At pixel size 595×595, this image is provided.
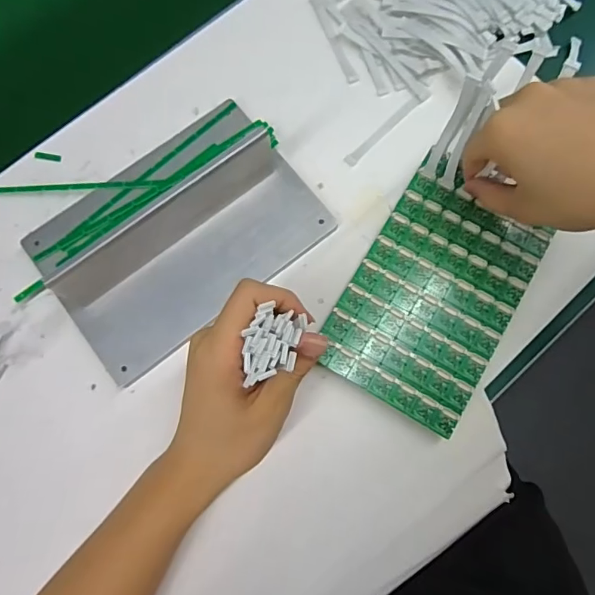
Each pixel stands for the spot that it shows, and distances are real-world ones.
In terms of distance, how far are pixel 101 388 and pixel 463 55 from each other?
0.391 meters

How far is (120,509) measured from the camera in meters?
0.297

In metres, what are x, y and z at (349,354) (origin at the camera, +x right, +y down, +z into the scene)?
(0.037, 0.040, 0.334)

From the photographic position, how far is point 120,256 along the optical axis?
1.048 ft

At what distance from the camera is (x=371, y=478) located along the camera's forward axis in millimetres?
330

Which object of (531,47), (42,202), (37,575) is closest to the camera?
(37,575)

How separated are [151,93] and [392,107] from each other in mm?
200

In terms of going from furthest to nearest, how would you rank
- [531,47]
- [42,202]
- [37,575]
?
[531,47] → [42,202] → [37,575]

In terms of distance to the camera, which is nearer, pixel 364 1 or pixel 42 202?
pixel 42 202

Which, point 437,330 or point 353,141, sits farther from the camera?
point 353,141

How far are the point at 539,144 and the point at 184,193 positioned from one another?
8.52 inches

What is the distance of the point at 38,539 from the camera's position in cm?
31.7

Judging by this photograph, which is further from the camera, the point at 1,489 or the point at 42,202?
the point at 42,202

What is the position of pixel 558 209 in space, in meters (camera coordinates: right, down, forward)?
(0.150, -0.050, 0.271)

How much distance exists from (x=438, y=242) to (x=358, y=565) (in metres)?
0.236

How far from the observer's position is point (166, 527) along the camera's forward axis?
0.276 m

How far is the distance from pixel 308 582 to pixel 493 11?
0.471 metres

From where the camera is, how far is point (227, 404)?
0.882 feet

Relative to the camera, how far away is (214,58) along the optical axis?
1.290 ft

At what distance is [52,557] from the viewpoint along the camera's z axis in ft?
1.027

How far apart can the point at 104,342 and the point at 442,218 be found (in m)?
0.264

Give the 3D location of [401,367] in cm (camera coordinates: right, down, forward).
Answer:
(7.3, 4.9, 33.1)

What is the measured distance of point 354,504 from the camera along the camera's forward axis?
12.87 inches
